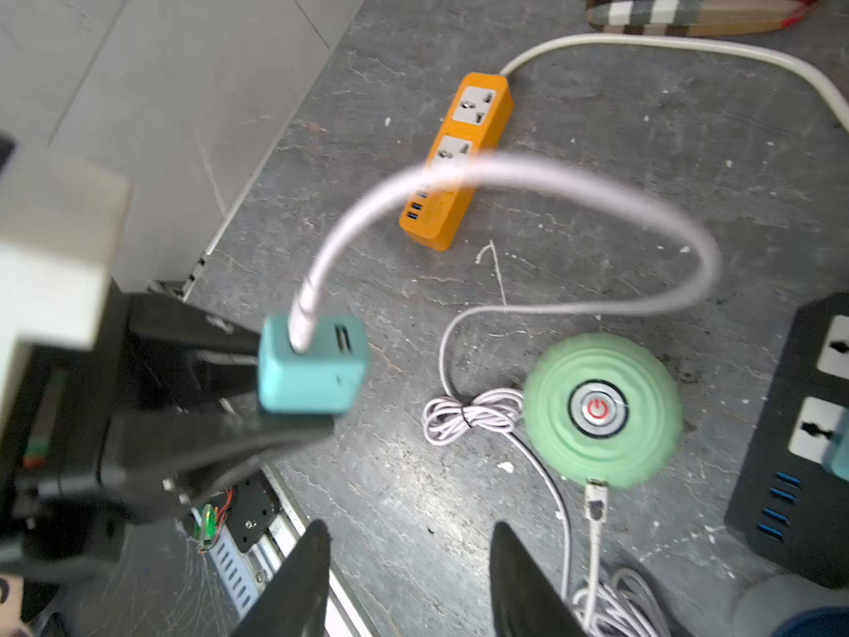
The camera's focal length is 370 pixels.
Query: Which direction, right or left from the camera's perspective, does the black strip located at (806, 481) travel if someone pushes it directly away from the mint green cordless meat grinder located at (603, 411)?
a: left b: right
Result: b
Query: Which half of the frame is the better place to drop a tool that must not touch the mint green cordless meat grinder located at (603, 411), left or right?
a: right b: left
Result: b
